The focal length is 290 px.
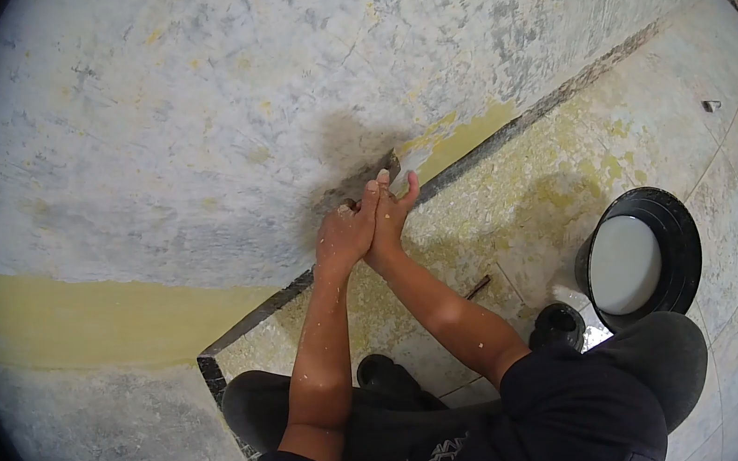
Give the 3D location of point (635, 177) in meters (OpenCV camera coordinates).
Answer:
(0.616, -0.118, 0.437)

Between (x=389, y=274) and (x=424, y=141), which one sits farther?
(x=424, y=141)

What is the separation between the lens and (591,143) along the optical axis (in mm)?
500

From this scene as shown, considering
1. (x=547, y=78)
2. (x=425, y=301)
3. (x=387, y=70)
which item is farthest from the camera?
(x=547, y=78)

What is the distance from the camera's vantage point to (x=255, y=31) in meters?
0.17

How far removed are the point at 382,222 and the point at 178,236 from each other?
0.934ft

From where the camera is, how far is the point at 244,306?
0.68m

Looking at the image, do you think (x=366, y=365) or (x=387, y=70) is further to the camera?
(x=366, y=365)

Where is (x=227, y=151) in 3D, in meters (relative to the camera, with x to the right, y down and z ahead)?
(-0.148, -0.080, 0.264)

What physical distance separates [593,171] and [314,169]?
60.1cm

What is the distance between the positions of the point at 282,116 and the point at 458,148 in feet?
1.18

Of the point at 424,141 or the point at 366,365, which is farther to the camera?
the point at 366,365

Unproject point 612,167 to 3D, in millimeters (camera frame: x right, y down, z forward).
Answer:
(565, -143, 472)

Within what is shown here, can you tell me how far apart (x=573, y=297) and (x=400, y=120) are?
0.52 m

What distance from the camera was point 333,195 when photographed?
445mm

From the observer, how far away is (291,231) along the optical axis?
477 millimetres

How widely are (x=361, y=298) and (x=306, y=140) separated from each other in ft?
1.61

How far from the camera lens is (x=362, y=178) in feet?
1.46

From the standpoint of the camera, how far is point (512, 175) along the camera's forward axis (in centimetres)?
58.6

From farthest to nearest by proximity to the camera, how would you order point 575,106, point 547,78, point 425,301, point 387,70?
1. point 575,106
2. point 547,78
3. point 425,301
4. point 387,70

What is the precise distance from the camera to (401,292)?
384 millimetres

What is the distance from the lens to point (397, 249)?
1.252ft

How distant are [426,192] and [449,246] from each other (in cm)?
13.5
